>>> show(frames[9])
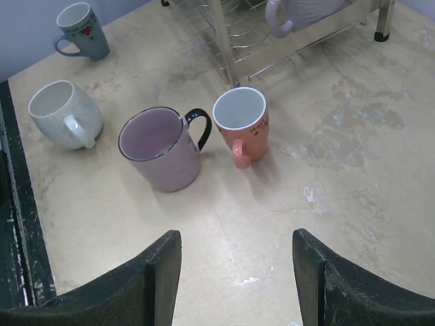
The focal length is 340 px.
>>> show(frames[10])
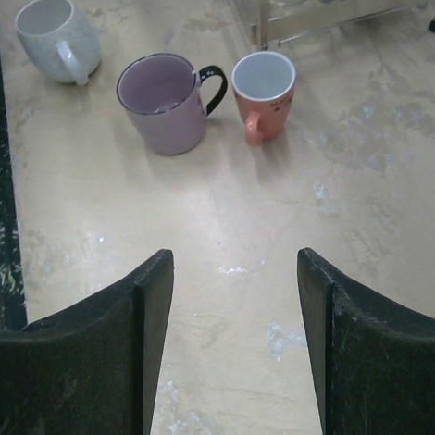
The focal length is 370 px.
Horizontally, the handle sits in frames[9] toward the left.
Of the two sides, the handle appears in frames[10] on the left.
